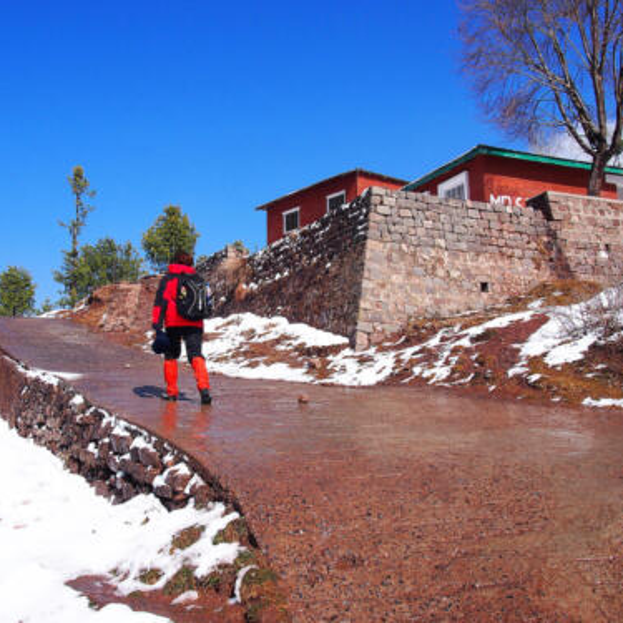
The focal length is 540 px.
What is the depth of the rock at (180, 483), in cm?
337.5
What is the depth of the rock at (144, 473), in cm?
386.9
